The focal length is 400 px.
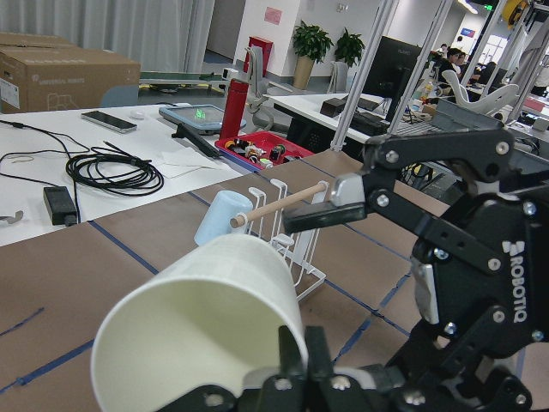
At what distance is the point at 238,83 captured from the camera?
1300mm

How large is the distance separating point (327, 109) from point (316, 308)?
5.283 feet

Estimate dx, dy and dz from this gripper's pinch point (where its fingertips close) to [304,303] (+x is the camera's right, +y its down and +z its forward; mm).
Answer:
(35, 104, 513)

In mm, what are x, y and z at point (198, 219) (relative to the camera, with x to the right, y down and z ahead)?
(-159, 24, 810)

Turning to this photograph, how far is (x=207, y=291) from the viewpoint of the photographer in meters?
0.20

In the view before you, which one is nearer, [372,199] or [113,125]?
[372,199]

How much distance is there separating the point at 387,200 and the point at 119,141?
117.0 centimetres

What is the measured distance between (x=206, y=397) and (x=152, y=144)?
4.001ft

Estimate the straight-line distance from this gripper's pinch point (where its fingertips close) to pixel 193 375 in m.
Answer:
0.05

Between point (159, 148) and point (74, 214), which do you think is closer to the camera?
point (74, 214)

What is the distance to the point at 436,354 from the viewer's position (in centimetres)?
19.5

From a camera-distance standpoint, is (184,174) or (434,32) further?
(434,32)

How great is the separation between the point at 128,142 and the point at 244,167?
357mm

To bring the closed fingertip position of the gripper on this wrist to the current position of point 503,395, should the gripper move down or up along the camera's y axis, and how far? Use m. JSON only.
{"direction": "down", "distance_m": 0.035}

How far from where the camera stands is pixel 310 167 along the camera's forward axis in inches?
48.62

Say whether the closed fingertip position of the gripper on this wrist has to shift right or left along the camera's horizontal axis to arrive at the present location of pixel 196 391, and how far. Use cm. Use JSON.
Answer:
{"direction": "left", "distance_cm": 3.4}

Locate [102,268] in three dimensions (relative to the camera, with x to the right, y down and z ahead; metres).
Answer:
(-0.269, 0.094, 0.616)

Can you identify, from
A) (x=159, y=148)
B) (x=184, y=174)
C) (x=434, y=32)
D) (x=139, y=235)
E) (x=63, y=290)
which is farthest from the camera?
(x=434, y=32)

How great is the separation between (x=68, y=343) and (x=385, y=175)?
47.2 centimetres

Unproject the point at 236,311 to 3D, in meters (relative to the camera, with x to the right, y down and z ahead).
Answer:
(-0.021, 0.053, 0.205)

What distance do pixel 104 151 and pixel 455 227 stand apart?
109.1 cm

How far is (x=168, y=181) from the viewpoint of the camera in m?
1.06

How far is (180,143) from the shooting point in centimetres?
130.5

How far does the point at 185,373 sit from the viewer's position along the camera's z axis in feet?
0.56

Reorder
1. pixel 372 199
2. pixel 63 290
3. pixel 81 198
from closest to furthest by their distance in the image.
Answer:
pixel 372 199 < pixel 63 290 < pixel 81 198

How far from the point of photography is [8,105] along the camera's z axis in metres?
2.61

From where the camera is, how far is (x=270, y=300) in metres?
0.14
